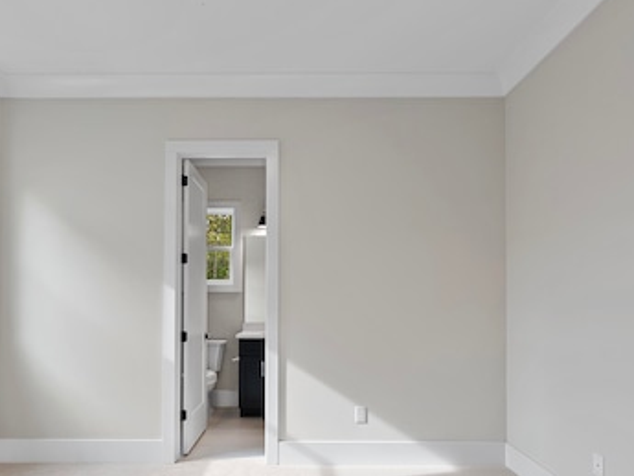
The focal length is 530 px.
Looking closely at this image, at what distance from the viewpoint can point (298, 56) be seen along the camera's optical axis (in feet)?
11.4

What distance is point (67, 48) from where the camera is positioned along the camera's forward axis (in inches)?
131

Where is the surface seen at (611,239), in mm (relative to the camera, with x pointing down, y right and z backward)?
(21, 1356, -2511)

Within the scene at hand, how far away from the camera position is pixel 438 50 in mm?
3457

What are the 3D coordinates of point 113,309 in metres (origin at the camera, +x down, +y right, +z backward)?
(0.51, -1.44, -3.59)

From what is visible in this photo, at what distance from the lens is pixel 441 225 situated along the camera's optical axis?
3747 millimetres

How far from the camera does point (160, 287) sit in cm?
363

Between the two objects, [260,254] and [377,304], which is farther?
[260,254]

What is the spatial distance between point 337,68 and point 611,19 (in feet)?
5.34

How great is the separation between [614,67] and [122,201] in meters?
3.00

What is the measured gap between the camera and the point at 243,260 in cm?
552

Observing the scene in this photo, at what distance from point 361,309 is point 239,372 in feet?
6.08

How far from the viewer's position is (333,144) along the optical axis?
379cm

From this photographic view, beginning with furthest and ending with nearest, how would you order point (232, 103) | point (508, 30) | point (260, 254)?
point (260, 254), point (232, 103), point (508, 30)

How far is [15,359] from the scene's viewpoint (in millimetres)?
3523

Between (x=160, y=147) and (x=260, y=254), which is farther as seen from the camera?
(x=260, y=254)

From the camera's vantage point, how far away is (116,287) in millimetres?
3611

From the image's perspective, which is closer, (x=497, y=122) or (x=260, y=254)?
(x=497, y=122)

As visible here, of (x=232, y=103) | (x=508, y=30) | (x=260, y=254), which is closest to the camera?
(x=508, y=30)

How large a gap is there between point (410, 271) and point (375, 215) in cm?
46

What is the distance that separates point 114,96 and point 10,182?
96 centimetres

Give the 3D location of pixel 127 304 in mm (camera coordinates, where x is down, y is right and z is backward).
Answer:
(473, -1336, -3602)

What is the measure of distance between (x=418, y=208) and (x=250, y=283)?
232 centimetres
